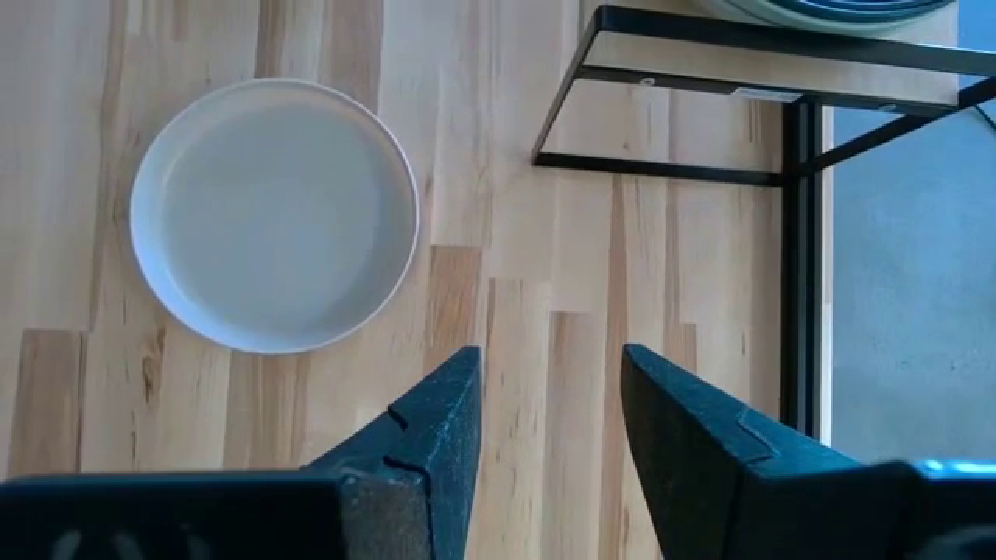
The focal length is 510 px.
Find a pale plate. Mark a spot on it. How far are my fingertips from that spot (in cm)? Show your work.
Where the fingertips would meet: at (556, 367), depth: about 10.9 cm
Pale plate: at (274, 199), depth: about 35.5 cm
Forward = object depth - fingertip depth = 35.5 - 10.9 = 24.6 cm
Right of the fingertips: about -17.5 cm
Down from the fingertips: about -7.6 cm
Distance = sqrt(forward^2 + right^2 + down^2) = sqrt(24.6^2 + (-17.5)^2 + (-7.6)^2) = 31.1 cm
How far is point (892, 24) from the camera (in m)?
0.210
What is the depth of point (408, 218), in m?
0.366
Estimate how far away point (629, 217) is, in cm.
38.7
